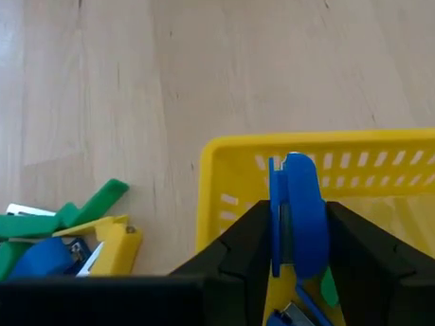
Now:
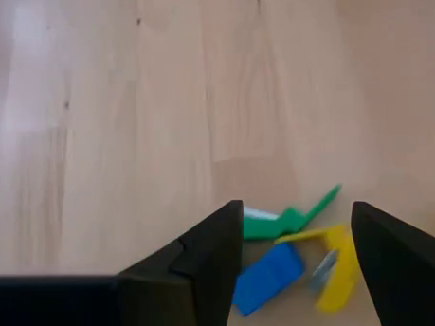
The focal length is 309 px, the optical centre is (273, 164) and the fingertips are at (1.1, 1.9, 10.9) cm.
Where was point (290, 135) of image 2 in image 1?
[93, 135]
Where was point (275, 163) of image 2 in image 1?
[76, 163]
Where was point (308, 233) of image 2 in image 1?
[80, 227]
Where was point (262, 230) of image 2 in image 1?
[39, 227]
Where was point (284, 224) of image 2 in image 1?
[59, 219]
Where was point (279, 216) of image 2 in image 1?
[57, 212]
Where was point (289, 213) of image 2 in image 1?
[66, 209]
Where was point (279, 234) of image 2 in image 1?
[53, 230]
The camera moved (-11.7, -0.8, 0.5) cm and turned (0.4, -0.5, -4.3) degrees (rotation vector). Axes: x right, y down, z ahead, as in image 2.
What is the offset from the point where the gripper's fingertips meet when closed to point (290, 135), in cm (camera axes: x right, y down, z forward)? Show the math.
Match in image 1: (93, 135)
Lens distortion: small
With the camera's turn undone = (93, 135) rotated by (-0.4, 0.5, 4.3) degrees = (99, 124)
Shift in x = 99 - 290 = -191 px
Pixels from centre = 99 - 273 = -174 px
Depth = (focal length * move right - pixels from centre * move ahead) / shift = (309 * (-11.7) - (-174) * 0.5) / (-191) = (-3615.3 - (-87)) / (-191) = -3528.3 / (-191) = 18.5 cm
Right of the camera = (x - centre x) * depth / focal length = (290 - 273) * 18.5 / 309 = 1.0 cm
Down from the camera = (y - centre y) * depth / focal length = (135 - 164) * 18.5 / 309 = -1.7 cm
Offset = (right, down, depth) - fingertips = (1.0, -1.7, 18.5) - (1.1, 1.9, 10.9) = (-0.1, -3.6, 7.6) cm
Is that point where the fingertips would close? no
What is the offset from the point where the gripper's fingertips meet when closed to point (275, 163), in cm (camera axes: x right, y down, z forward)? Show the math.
Match in image 1: (76, 163)
Lens distortion: small
With the camera's turn undone = (76, 163) rotated by (-0.4, 0.5, 4.3) degrees = (80, 151)
Shift in x = 80 - 275 = -195 px
Pixels from centre = 80 - 273 = -193 px
Depth = (focal length * move right - pixels from centre * move ahead) / shift = (309 * (-11.7) - (-193) * 0.5) / (-195) = (-3615.3 - (-96.5)) / (-195) = -3518.8 / (-195) = 18.0 cm
Right of the camera = (x - centre x) * depth / focal length = (275 - 273) * 18.0 / 309 = 0.1 cm
Down from the camera = (y - centre y) * depth / focal length = (163 - 164) * 18.0 / 309 = -0.1 cm
Offset = (right, down, depth) - fingertips = (0.1, -0.1, 18.0) - (1.1, 1.9, 10.9) = (-1.0, -2.0, 7.1) cm
Is that point where the fingertips would close? no
